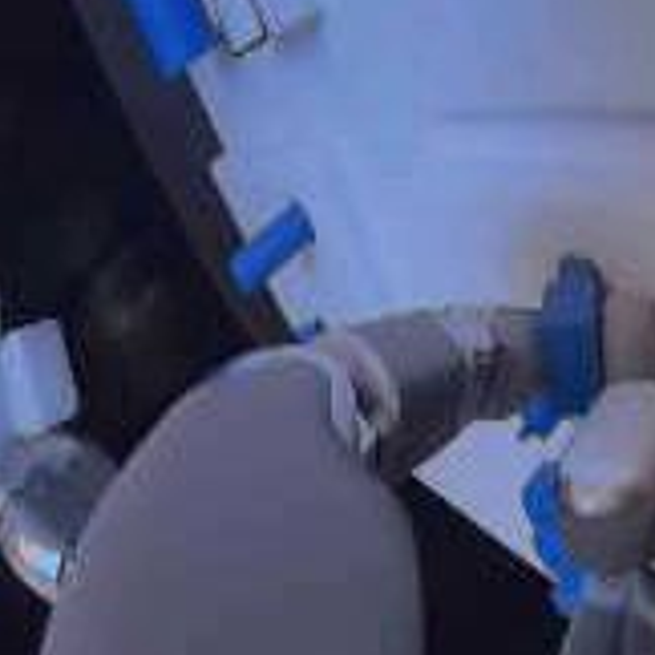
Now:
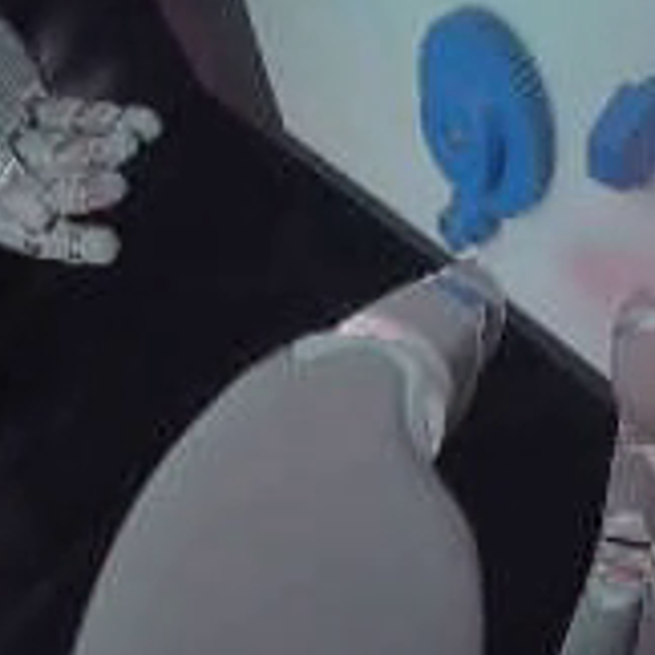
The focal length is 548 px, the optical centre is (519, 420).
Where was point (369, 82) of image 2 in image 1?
[467, 462]
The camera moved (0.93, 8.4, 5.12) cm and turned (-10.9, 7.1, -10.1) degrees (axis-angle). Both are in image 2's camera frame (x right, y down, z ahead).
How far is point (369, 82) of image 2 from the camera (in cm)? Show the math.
Same point in image 1: (467, 462)
Lens distortion: too large to triangulate
Depth ≈ 23.9 cm
